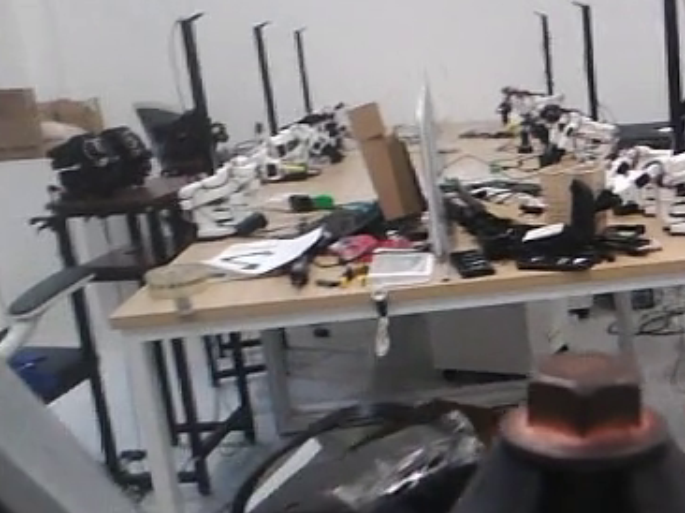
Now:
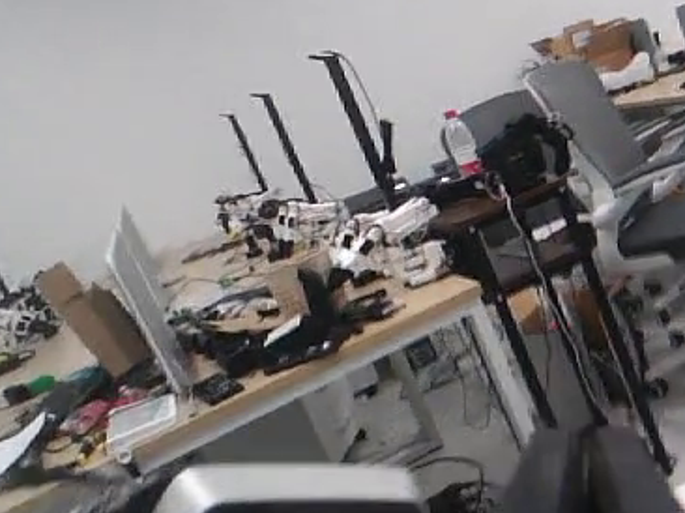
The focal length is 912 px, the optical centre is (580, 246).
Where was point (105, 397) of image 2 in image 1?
[375, 235]
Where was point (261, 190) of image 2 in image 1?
[546, 92]
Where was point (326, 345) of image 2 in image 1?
[578, 261]
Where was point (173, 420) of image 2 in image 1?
[427, 277]
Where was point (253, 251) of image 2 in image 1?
[524, 147]
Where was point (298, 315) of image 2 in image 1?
[560, 223]
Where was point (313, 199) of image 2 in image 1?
[595, 117]
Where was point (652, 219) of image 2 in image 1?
out of view
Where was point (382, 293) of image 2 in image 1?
[641, 229]
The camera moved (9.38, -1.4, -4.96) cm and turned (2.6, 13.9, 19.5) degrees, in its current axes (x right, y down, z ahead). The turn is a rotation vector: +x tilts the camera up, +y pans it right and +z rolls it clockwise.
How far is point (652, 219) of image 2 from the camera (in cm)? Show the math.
Same point in image 1: out of view, so can't triangulate
Depth by eye ≈ 292.4 cm
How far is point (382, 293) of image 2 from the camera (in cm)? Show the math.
Same point in image 1: (641, 229)
Lens distortion: small
Corrected for the turn = (641, 229) rotated by (-2.6, -13.9, -19.5) degrees = (420, 288)
Disparity in x = 420 − 382 = 38 px
Pixels from centre = 420 − 580 = -160 px
Depth = (focal length × move right − pixels from centre × move ahead) / disparity = (912 × 9.38 − (-160) × (-4.96)) / 38 = (8554.56 − 793.6) / 38 = 7760.96 / 38 = 204.2 cm
